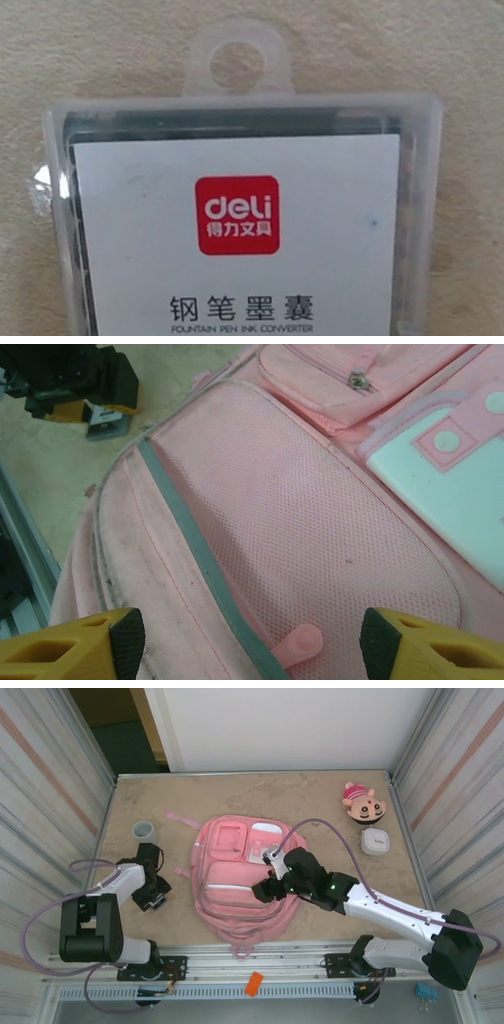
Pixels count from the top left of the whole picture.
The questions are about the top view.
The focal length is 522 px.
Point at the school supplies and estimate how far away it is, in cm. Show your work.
Position in the image: (240, 274)
Edge pixels: (62, 266), (427, 266)
Apparent span = 427 - 62 = 365 px
Actual span ~ 5.5 cm
Depth = focal length * actual span / apparent span = 522 * 5.5 / 365 = 7.9 cm
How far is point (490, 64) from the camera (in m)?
0.077
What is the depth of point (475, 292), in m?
0.087
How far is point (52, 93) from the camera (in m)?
0.082
